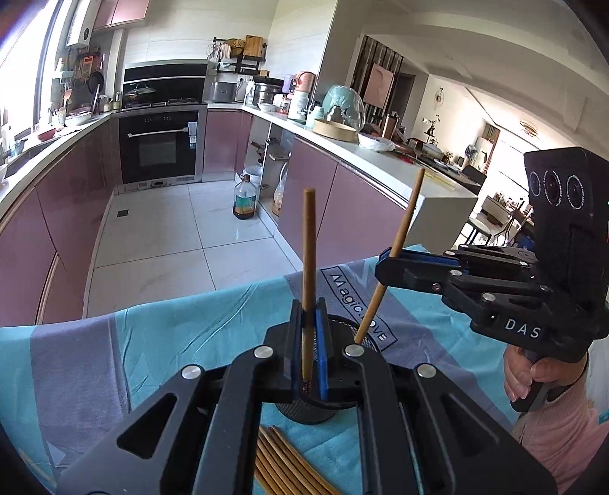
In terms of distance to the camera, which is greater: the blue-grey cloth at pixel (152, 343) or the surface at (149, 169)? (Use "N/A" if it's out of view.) the surface at (149, 169)
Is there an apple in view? no
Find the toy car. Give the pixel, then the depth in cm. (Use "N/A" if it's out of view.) N/A
